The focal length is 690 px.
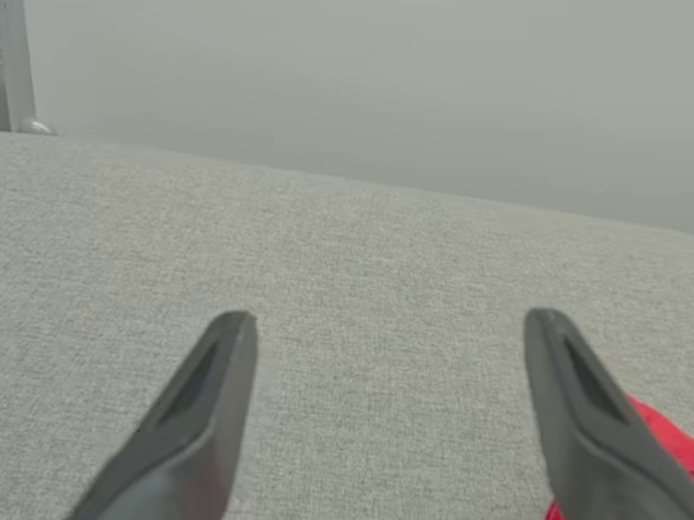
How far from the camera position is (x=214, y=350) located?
0.09m

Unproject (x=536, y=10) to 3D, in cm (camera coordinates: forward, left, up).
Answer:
(62.7, -17.4, 23.0)

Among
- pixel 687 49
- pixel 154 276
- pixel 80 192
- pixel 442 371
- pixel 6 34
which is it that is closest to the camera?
pixel 442 371

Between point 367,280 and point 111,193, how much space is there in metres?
0.17

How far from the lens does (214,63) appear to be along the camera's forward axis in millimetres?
694

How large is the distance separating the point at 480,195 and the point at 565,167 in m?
0.09

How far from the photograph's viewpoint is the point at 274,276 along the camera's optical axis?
34.9 centimetres

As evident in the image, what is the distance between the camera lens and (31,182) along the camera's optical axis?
16.10 inches

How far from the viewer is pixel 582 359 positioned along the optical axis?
9.1 centimetres

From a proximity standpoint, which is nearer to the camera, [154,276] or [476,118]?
[154,276]

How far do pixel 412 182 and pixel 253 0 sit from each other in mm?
240

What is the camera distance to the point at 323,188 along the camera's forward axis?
460 millimetres

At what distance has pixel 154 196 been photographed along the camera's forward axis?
41.0cm

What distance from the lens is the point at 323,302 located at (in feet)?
1.10

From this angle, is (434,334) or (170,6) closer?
(434,334)

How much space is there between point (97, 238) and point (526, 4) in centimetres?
45.5

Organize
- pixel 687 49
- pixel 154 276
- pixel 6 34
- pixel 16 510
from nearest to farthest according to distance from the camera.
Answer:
1. pixel 16 510
2. pixel 154 276
3. pixel 687 49
4. pixel 6 34

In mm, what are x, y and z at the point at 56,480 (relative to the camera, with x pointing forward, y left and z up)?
(234, 100, -76)

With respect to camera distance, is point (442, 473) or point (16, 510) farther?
point (442, 473)

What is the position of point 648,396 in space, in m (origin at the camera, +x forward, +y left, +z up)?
(0.305, -0.138, -0.062)

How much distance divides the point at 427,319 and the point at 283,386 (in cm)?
8.6

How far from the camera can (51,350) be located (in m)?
0.28

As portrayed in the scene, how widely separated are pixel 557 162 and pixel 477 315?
0.41m
